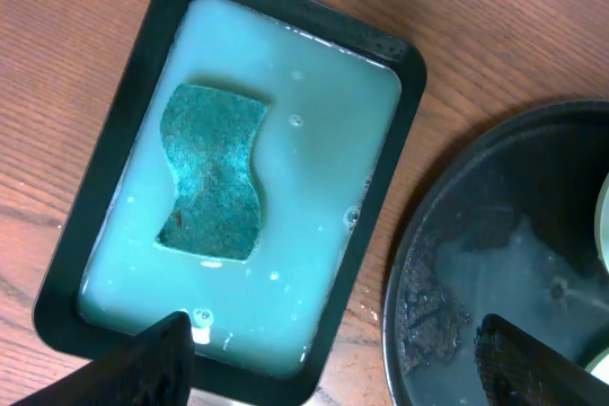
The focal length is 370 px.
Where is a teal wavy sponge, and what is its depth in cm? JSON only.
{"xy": [212, 169], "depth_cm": 24.9}
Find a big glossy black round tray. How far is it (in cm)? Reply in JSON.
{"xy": [480, 214], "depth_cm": 30.3}
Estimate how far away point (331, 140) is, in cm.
28.3
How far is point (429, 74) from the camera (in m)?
0.30
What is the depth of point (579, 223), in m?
0.32
